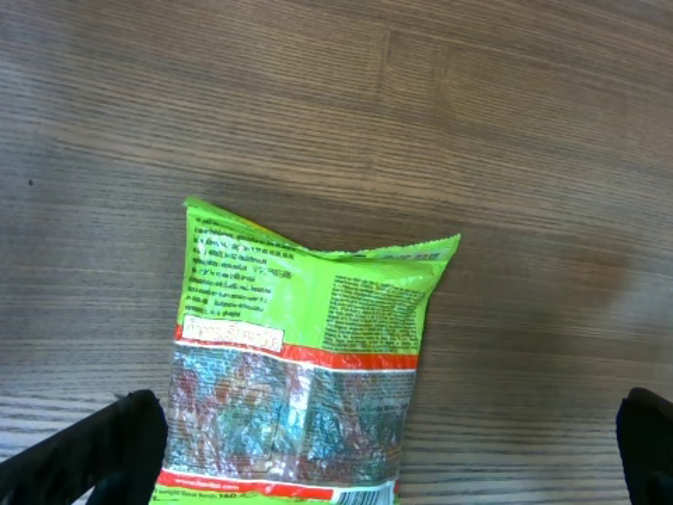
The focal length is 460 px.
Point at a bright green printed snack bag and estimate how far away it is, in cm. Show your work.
Position in the image: (300, 317)
Edges: (176, 350), (414, 377)
Size in the image = √((414 − 176)² + (377 − 350)²) = 240 px
Real size ≈ 12.6 cm
Distance = focal length × real size / size in the image = 460 × 12.6 / 240 = 24.1 cm
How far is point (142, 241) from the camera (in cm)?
23.3
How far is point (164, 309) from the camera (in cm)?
23.7
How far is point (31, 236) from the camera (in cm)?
21.9
